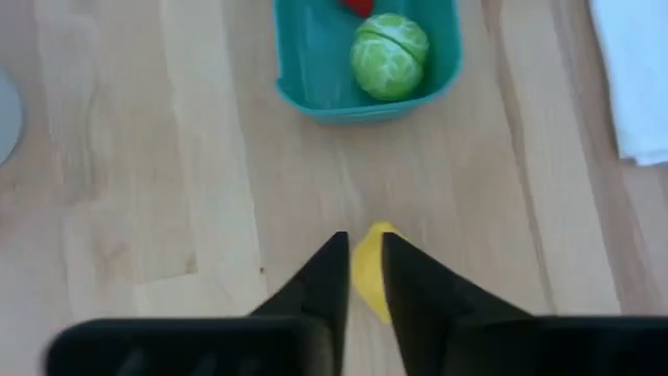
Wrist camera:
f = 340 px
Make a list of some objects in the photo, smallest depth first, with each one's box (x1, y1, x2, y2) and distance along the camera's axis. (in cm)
- green toy cabbage: [351, 14, 429, 101], 20.1 cm
- white cloth: [591, 0, 668, 165], 23.2 cm
- teal plastic container: [275, 0, 462, 123], 24.4 cm

